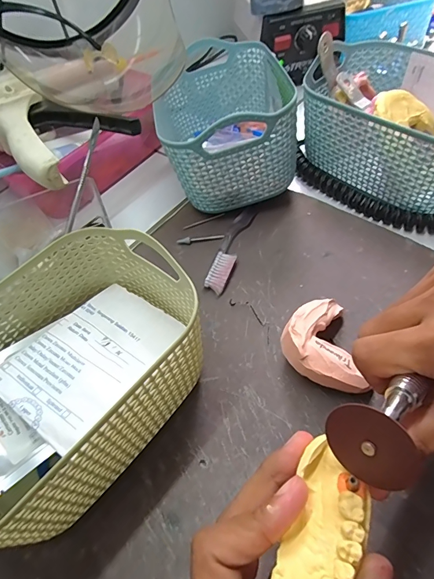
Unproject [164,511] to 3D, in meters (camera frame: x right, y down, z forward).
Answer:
(-0.031, 0.130, 0.219)

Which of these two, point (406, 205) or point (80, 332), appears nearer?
point (80, 332)

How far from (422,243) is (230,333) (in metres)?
0.182

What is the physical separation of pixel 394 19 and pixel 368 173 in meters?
0.280

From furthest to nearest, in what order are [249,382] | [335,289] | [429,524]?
[335,289]
[249,382]
[429,524]

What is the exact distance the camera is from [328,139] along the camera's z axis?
1.118 feet

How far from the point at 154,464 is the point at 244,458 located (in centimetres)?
5.6

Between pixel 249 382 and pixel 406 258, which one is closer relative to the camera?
pixel 249 382

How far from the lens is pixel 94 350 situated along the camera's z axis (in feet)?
0.785

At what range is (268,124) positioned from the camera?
0.930 feet

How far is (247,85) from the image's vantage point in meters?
0.405

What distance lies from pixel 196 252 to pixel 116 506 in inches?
7.93

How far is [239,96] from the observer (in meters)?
0.415

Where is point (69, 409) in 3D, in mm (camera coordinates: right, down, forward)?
(-83, 67, 209)

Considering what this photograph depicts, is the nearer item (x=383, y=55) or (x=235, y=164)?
(x=235, y=164)

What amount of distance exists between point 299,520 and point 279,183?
0.857 feet

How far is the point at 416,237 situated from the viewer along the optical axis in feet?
1.052

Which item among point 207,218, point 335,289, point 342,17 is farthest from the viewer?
point 342,17

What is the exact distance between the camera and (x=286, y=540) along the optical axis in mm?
143

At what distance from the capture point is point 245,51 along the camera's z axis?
38.4 centimetres

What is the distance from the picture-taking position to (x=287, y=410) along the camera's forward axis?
24.6 centimetres

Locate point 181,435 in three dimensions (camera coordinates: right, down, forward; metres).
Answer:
(-0.023, 0.095, 0.243)

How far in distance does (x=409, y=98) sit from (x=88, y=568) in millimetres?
414
